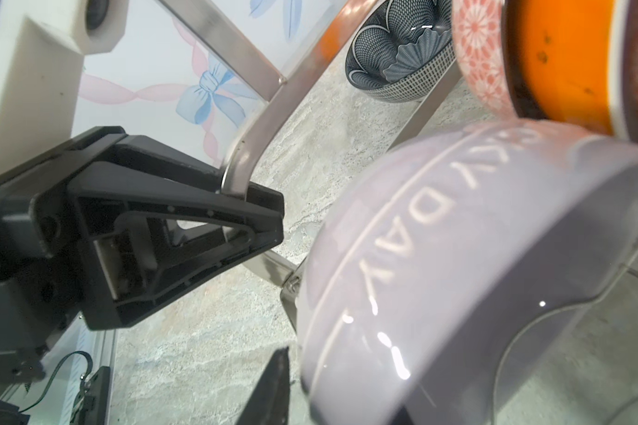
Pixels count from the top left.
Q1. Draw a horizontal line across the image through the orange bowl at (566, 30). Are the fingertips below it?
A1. yes

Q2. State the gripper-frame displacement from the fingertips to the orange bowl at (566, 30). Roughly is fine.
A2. right: 7 centimeters, then up: 8 centimeters, then forward: 4 centimeters

